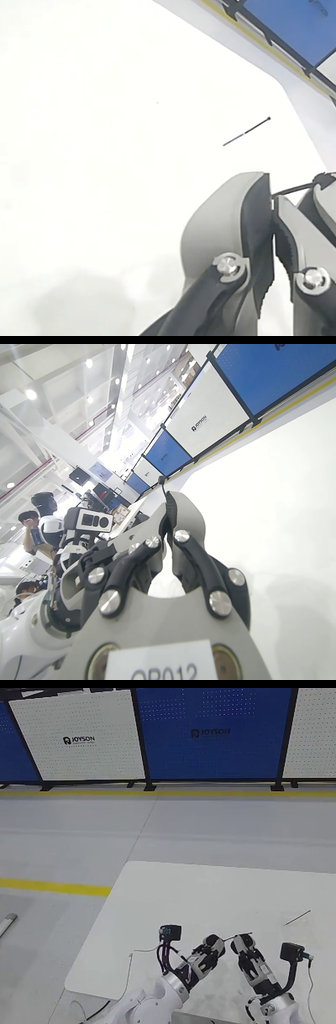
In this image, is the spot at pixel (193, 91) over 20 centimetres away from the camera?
Yes.
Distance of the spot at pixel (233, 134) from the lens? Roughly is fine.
44 centimetres.
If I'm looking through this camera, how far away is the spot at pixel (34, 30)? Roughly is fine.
32 centimetres.
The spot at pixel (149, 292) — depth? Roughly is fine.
25 centimetres.
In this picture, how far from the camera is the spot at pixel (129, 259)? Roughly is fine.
26 centimetres.
